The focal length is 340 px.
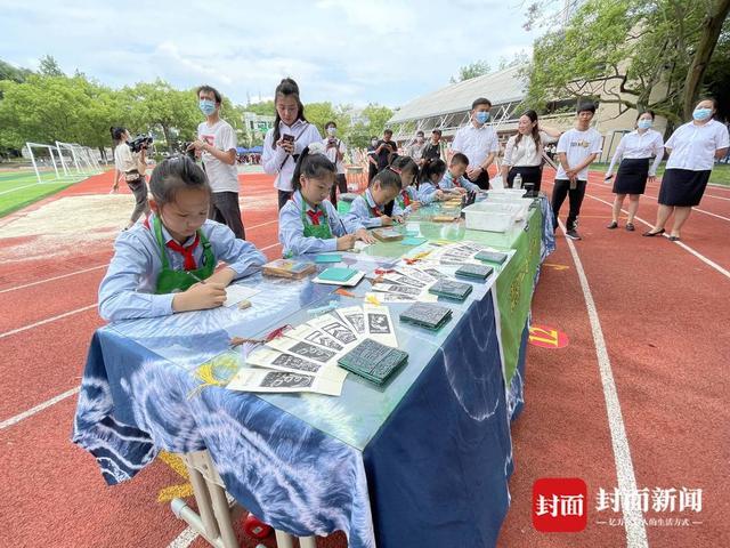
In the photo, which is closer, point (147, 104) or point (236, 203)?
point (236, 203)

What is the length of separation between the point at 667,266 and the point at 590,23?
17.7 m

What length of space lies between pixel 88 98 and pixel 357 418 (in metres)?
42.8

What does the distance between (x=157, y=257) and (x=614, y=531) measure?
2351 millimetres

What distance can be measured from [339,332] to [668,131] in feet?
90.5

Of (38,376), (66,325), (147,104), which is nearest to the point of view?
(38,376)

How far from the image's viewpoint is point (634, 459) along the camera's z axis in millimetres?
1804

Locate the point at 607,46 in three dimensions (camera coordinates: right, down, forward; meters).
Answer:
(11.19, -10.50, 15.85)

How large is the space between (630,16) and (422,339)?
21241 mm

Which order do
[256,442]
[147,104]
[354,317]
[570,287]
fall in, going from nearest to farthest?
[256,442]
[354,317]
[570,287]
[147,104]

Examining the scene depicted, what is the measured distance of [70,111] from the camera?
29.4m

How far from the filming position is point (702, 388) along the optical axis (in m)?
2.29

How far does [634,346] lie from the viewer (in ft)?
9.16

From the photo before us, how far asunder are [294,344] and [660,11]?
19.6 metres

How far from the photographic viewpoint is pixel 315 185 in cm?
224

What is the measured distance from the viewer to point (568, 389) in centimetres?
232

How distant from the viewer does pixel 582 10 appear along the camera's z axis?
16.0 meters

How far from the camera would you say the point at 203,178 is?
1.51 m

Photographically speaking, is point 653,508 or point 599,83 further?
point 599,83

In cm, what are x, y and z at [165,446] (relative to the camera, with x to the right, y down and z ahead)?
(-65, 56, 112)

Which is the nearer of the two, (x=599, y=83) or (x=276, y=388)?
(x=276, y=388)

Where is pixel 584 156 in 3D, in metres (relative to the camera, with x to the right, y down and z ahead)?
(3.28, -1.75, 5.14)

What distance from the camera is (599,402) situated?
2205 mm
